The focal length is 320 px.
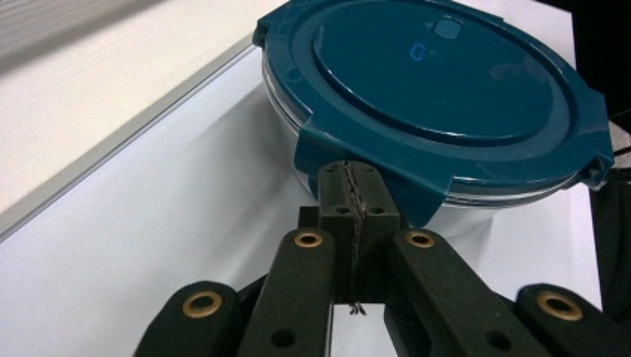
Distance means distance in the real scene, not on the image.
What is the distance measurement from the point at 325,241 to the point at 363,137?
1.58 inches

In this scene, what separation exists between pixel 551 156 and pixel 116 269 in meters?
0.167

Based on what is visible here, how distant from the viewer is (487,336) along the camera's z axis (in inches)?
1.87

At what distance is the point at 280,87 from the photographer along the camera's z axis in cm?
10.6

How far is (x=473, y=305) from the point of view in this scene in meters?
0.052

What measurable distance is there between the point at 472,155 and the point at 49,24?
26.9cm

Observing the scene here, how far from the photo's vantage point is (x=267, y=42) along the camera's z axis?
12.7 centimetres

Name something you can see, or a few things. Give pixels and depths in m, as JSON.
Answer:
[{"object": "dark blue clip-on lid", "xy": [438, 89], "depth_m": 0.115}]

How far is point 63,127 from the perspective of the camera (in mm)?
160

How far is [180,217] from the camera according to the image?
0.152 meters

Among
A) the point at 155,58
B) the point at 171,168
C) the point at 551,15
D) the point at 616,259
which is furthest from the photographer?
the point at 551,15

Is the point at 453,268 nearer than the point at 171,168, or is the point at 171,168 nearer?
the point at 453,268

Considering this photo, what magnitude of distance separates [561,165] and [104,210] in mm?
183

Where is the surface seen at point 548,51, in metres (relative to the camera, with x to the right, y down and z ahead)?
(0.115, -0.062, 0.157)

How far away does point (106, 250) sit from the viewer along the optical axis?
0.137 meters

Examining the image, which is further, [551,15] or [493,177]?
[551,15]

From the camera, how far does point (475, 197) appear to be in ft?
0.320

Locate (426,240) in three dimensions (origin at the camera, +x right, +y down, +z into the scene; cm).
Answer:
(2.5, 1.4, 7.1)
